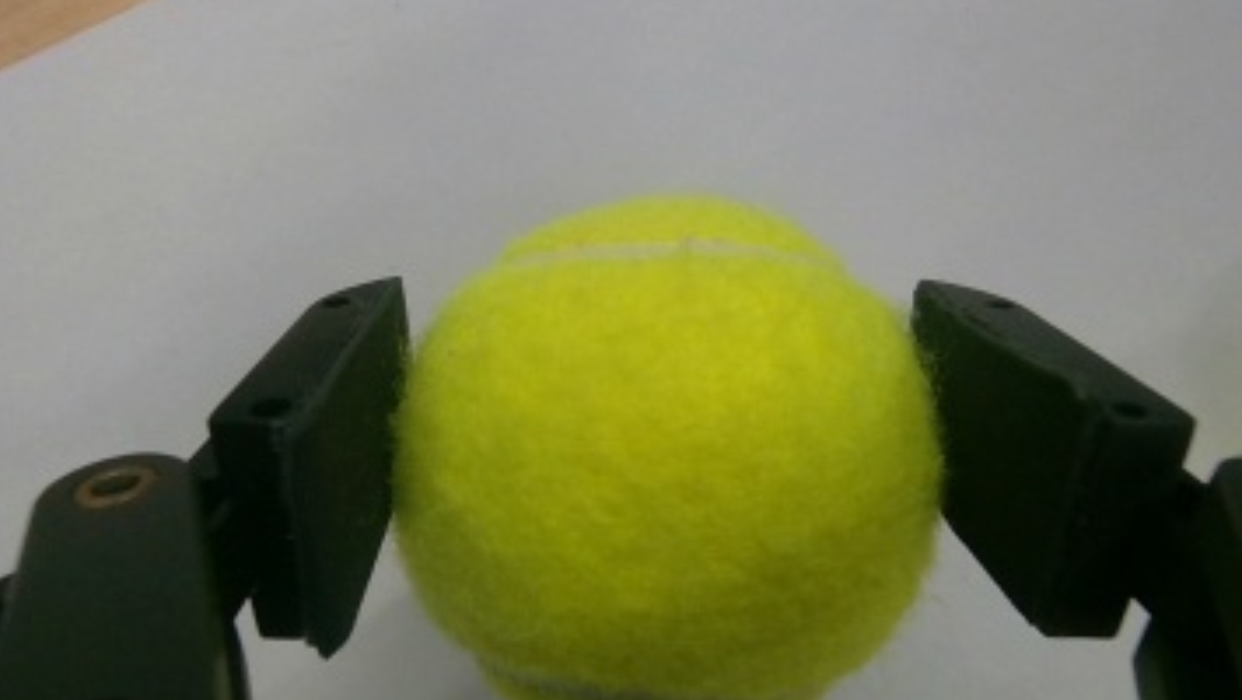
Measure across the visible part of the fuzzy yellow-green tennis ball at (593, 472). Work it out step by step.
Actual span ≈ 6.9 cm
Opposite edges: (397, 472), (939, 472)
Span in the image = 939 − 397 = 542 px
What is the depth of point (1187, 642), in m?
0.07
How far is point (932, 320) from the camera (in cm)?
10.4
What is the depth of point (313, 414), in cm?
7.7
